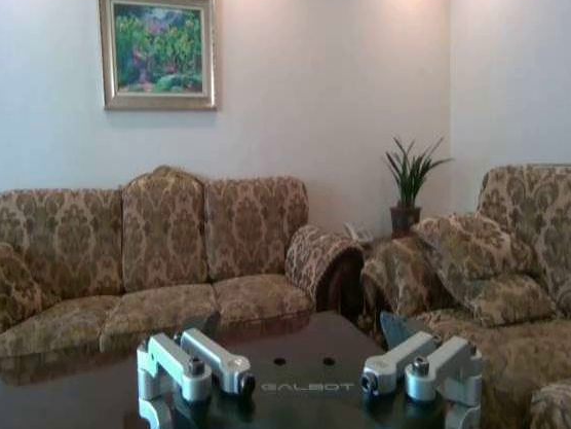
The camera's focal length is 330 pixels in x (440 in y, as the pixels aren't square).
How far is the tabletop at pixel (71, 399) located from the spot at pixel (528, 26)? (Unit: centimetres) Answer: It comes to 321.6 cm.
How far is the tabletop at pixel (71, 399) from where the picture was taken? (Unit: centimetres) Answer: Roughly 98.8 cm from the viewpoint.
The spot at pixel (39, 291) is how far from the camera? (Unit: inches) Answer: 71.6 in.
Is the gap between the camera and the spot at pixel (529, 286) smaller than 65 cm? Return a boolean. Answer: False
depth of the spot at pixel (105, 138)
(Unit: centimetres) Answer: Maybe 237.3 cm.
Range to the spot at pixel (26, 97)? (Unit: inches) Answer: That's 87.2 in.
